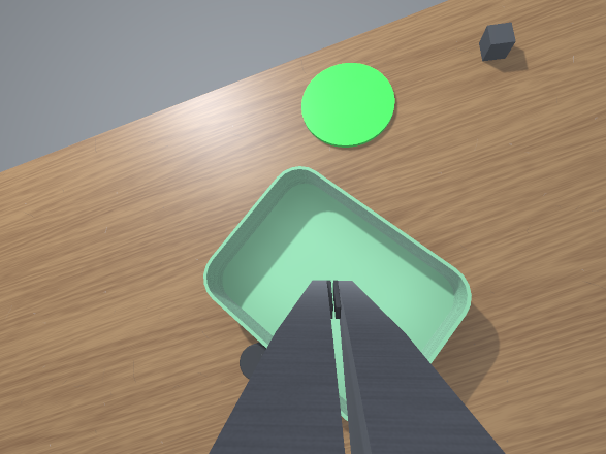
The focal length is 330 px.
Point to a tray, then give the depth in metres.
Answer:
(331, 247), 0.279 metres

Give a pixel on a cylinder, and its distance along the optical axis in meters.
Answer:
(251, 358), 0.248 meters

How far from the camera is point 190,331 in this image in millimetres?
283

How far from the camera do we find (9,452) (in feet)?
0.923

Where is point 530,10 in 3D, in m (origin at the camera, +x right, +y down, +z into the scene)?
(0.210, -0.200, 0.306)

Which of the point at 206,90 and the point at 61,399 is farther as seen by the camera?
the point at 206,90

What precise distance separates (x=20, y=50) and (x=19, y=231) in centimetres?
180.8

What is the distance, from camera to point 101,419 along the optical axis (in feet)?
0.907

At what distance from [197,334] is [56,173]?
0.743 feet

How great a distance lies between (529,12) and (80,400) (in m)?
0.529

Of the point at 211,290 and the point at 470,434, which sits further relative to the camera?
the point at 211,290

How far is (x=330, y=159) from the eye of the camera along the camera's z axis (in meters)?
0.301

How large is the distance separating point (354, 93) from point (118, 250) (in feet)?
0.867

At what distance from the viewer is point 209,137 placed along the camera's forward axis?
325 millimetres

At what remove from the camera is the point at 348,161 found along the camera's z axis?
298mm

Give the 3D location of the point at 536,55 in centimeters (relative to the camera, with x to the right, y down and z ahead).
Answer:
(20.8, -15.3, 29.5)

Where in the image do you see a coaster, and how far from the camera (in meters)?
[348, 104], 0.307 meters

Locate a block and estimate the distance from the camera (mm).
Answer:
(497,41), 282 mm

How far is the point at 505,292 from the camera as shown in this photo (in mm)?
253

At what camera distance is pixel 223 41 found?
4.598ft
